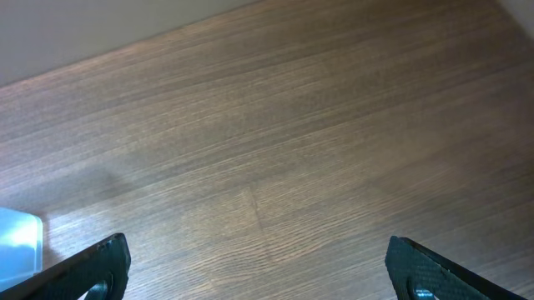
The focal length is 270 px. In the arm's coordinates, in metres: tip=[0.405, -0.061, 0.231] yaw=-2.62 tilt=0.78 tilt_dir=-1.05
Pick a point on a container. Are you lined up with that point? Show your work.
Container: at (17, 245)
Where the gripper would land if lowered straight down: (265, 247)
Offset right in the image ≈ -0.280 m
Offset up in the image ≈ 0.000 m
Image right, in the arm's axes = (cos(yaw), sin(yaw)) = (cos(-2.62), sin(-2.62)) = (-0.867, -0.498)
Image up, in the arm's axes = (-sin(yaw), cos(yaw)) = (0.498, -0.867)
Move = offset right × image right + offset up × image up = -0.280 × (-0.867, -0.498) + 0.000 × (0.498, -0.867) = (0.243, 0.139) m
New position = tip + move = (0.405, -0.061) + (0.243, 0.139) = (0.648, 0.078) m
Distance to move = √(0.243² + 0.139²) = 0.280 m
Lined up (within 0.02 m)? 0.280 ≥ 0.02, so no
